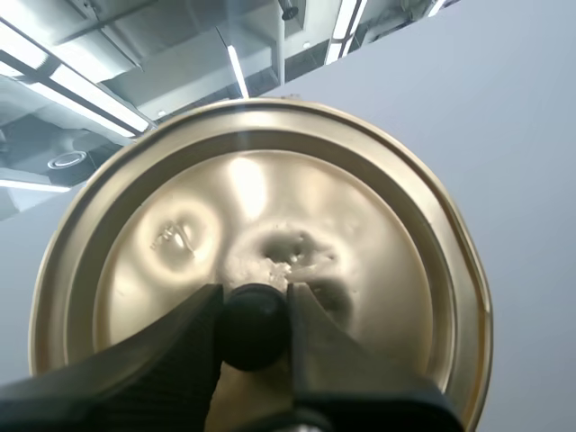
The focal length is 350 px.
Determine the distance from the spot at pixel (407, 266) to the spot at pixel (238, 247). I need it in millimeters. -> 69
the depth at the spot at pixel (423, 297) (millimeters)? -> 141
How far is the spot at pixel (238, 247) from where the picture was taken (millimeters)? -> 142
For this image, determine the depth of the spot at pixel (440, 229). I need it in millimeters. -> 139
